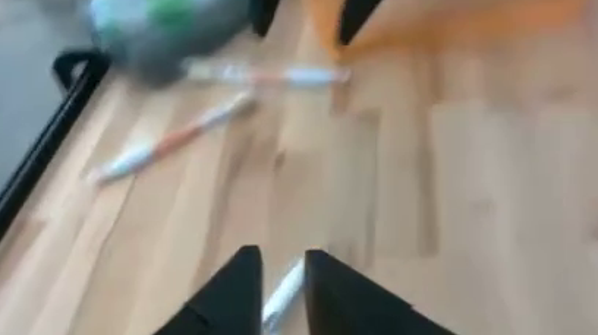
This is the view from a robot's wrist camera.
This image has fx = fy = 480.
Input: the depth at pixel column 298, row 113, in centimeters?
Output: 46.4 centimeters
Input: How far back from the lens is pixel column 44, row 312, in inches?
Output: 14.2 inches
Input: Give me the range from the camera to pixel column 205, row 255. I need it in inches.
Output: 14.5 inches
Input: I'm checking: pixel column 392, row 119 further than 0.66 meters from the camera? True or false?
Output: false
